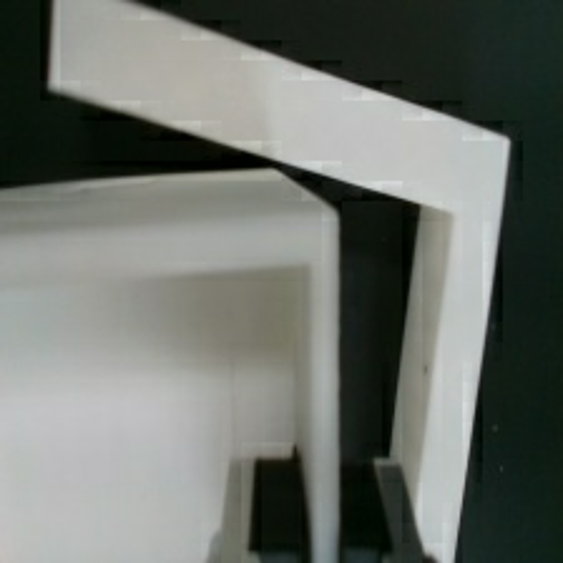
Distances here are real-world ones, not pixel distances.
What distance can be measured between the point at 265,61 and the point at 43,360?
3.74 inches

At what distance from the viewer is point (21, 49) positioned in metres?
0.160

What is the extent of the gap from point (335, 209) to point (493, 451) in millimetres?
109

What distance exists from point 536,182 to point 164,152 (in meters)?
0.173

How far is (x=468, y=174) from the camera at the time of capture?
0.511 feet

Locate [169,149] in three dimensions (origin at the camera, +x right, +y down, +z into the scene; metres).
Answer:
(-0.050, -0.031, 0.171)

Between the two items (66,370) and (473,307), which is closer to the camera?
(66,370)

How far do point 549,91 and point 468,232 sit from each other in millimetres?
71

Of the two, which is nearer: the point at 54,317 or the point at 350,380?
the point at 54,317

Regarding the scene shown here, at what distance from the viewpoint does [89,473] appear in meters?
0.139

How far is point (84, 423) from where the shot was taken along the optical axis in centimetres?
13.7

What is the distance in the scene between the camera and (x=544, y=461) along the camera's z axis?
0.206 meters

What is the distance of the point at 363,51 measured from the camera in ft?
0.575

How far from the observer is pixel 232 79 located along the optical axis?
0.141m

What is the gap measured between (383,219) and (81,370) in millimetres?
129

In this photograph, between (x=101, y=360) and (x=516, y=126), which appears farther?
(x=516, y=126)

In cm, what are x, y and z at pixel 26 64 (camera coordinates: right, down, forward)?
(-10.5, -4.9, 16.1)

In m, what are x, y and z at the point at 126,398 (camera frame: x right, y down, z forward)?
(-0.055, 0.024, 0.138)

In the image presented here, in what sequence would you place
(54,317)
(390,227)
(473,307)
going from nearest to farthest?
(54,317) → (473,307) → (390,227)

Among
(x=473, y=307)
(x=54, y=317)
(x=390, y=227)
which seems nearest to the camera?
(x=54, y=317)

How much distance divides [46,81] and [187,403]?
97 mm

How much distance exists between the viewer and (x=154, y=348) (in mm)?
137

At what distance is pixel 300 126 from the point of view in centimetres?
14.6
